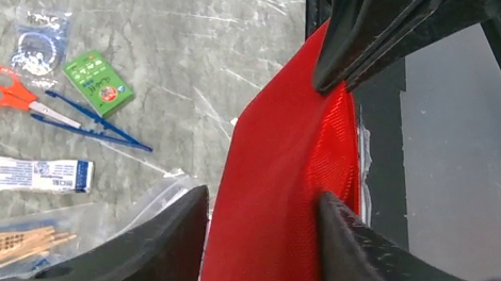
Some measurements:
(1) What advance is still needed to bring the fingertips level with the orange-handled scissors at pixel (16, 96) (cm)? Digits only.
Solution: 18.3
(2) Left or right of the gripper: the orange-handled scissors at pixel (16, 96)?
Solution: left
